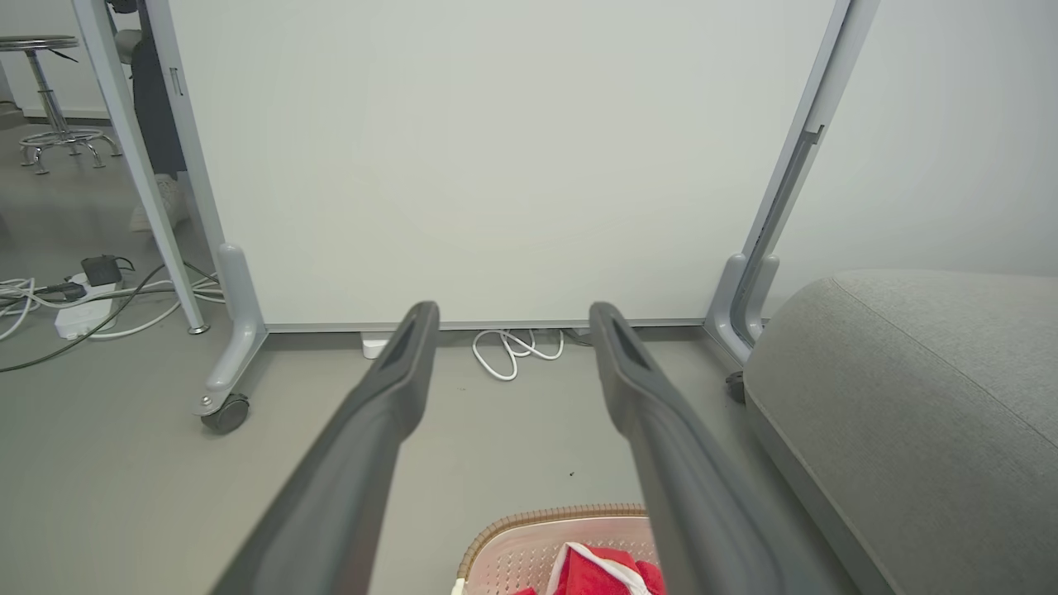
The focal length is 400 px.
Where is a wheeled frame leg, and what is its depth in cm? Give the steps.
Pixel: (221, 407)
Edges: (220, 431), (246, 264)
Apparent size = √((246 − 220)² + (431 − 264)²) = 169 px
Real size ≈ 27.5 cm
Depth = focal length × real size / apparent size = 400 × 27.5 / 169 = 65.1 cm
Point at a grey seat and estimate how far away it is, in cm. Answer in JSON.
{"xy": [902, 370], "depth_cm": 42.3}
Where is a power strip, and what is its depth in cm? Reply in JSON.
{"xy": [78, 319], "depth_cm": 79.5}
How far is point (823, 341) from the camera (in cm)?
51.8
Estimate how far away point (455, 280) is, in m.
0.76
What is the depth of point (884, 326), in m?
0.46
